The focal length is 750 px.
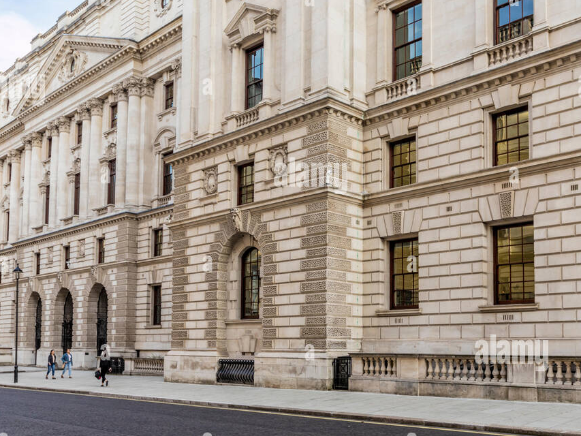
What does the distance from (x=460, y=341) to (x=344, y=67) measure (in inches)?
432

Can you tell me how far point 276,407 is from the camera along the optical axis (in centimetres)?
1959

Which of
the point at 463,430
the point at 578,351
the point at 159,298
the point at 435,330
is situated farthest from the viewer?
the point at 159,298

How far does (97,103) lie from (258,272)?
2598 cm

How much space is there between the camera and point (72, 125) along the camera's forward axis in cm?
5464

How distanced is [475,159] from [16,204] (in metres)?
48.4

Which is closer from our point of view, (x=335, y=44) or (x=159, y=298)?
(x=335, y=44)

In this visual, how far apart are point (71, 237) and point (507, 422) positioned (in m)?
41.9

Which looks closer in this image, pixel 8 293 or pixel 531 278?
pixel 531 278

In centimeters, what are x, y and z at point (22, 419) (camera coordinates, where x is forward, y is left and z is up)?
(1708, 602, -452)

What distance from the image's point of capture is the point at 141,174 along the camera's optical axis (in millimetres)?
46703

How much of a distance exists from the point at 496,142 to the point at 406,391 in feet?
27.7

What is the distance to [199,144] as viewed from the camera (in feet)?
106

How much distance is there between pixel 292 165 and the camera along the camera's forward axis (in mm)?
27952

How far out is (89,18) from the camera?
54.6 meters

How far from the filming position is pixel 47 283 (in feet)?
177

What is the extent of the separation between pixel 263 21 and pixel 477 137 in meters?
11.1

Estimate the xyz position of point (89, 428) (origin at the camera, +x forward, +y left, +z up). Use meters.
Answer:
(14.92, 3.95, -4.15)

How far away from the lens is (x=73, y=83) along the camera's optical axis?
5284cm

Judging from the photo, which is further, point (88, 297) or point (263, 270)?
point (88, 297)

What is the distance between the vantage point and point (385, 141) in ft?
90.0

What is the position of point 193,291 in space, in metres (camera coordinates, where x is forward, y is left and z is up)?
(32.11, 4.12, -3.12)

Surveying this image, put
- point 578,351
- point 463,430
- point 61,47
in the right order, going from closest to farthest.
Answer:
point 463,430, point 578,351, point 61,47
